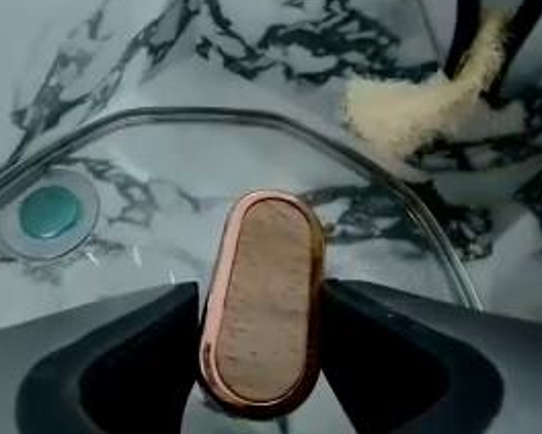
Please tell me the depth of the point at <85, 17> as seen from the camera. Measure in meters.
Around 0.135 m.
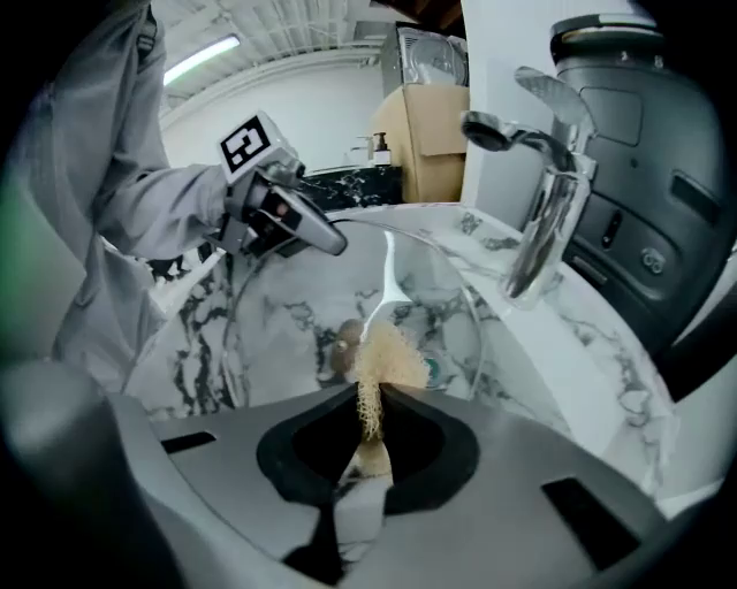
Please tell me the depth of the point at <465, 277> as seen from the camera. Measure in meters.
Around 0.194 m.
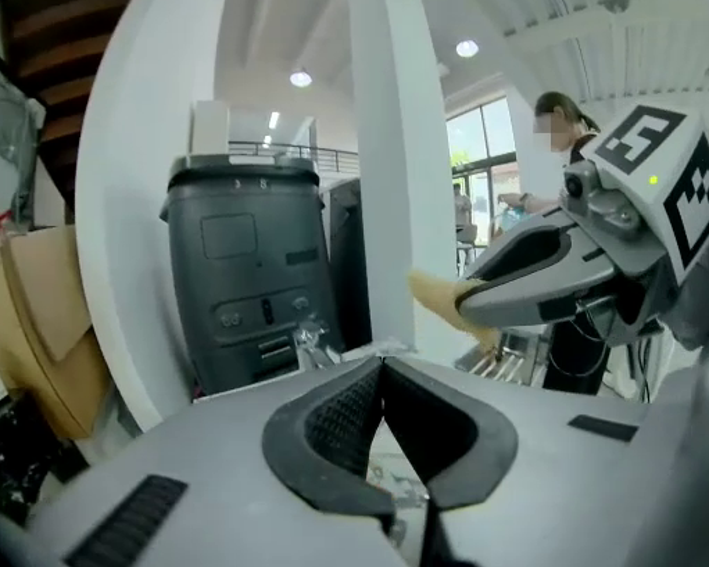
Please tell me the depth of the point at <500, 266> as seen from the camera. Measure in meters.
Around 0.146 m.
